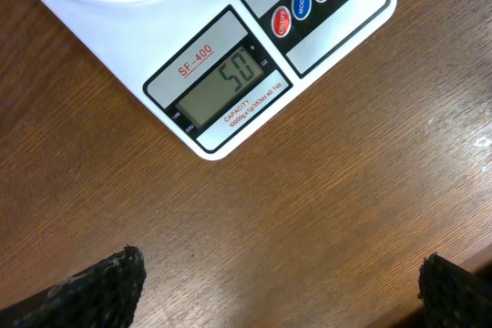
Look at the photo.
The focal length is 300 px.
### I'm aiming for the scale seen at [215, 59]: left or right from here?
left

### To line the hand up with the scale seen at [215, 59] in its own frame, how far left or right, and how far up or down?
0.040m to the left / 0.052m up

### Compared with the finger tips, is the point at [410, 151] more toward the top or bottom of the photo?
top

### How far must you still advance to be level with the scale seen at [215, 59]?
about 0.105m

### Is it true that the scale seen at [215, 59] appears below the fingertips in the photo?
no

